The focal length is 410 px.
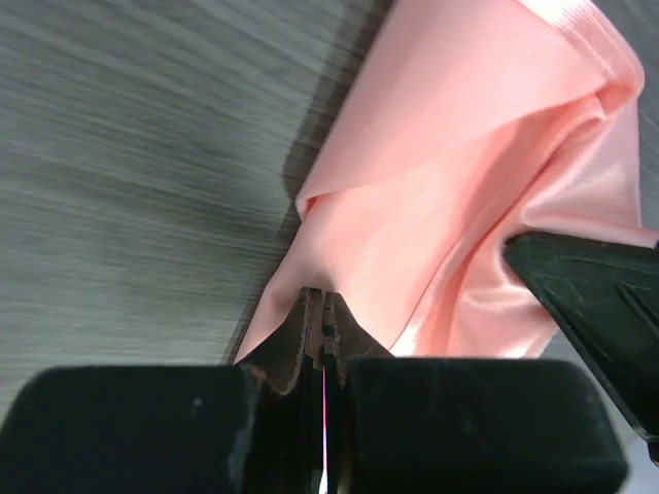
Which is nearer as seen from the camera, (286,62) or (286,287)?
(286,62)

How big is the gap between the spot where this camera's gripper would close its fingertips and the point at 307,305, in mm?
24

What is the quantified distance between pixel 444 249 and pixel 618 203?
6.4cm

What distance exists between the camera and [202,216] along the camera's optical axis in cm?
11.8

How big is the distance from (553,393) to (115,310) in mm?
122

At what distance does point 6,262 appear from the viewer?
10.2cm

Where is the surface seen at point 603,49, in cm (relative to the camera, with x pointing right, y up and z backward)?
(8.6, 6.3, -12.6)

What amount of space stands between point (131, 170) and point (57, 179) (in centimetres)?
1.7

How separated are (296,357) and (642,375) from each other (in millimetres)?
130

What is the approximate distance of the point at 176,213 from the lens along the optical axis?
114 millimetres

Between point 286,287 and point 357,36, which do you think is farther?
point 286,287

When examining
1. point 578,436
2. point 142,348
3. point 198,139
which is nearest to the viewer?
point 578,436

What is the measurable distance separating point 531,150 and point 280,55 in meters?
0.095

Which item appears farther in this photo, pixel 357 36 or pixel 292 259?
pixel 292 259

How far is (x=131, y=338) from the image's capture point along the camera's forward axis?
0.129 meters

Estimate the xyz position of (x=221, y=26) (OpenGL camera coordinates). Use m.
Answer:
(-0.026, 0.053, -0.095)

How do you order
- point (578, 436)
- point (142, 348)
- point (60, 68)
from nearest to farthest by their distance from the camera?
1. point (578, 436)
2. point (60, 68)
3. point (142, 348)

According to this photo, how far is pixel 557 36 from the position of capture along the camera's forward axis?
12.3 cm

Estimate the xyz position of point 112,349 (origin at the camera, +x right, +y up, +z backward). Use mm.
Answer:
(-70, -32, -128)

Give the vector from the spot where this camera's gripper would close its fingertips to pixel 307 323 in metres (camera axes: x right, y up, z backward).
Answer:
(-0.003, -0.002, 0.041)

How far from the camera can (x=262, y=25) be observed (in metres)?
0.099

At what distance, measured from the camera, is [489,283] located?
0.524ft

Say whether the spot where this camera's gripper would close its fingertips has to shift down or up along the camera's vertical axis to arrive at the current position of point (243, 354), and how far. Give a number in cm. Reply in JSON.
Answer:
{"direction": "down", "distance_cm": 2.1}

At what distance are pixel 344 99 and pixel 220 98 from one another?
0.036m

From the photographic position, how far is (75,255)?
0.108 metres

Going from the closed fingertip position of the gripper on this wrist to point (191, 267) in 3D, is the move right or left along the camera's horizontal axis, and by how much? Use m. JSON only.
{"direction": "left", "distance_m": 0.040}

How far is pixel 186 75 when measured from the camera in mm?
98
